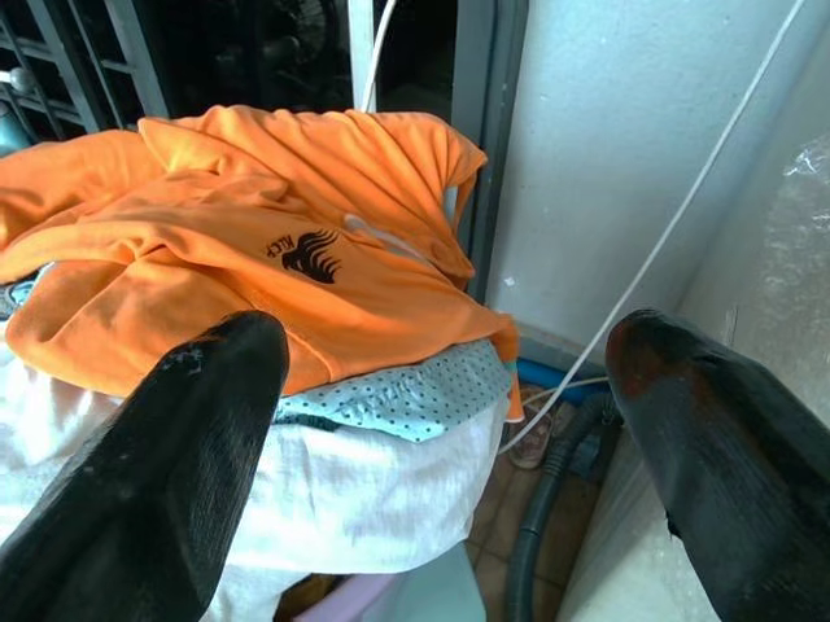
gripper opening for the dotted pale-blue cloth: 0.031 m
